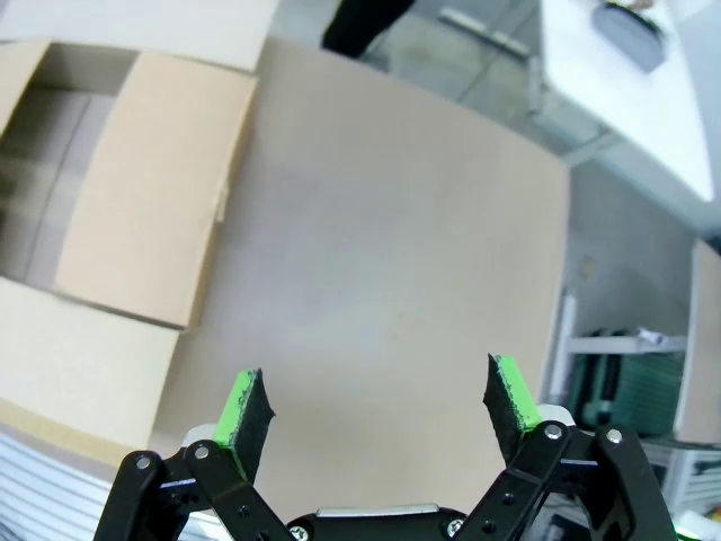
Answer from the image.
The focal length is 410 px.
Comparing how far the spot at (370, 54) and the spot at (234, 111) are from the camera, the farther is the spot at (370, 54).
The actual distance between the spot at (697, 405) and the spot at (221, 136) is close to 131.0 cm.
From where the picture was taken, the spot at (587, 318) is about 161.7 cm away.
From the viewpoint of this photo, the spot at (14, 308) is 26.2 cm away.
